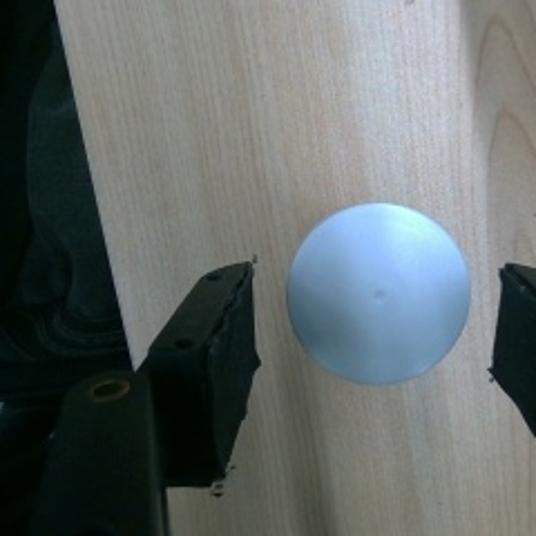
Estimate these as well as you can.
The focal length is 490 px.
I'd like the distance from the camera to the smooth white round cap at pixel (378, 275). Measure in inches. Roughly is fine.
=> It's about 4 inches away.
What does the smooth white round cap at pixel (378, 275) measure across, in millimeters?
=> The smooth white round cap at pixel (378, 275): about 40 millimeters.
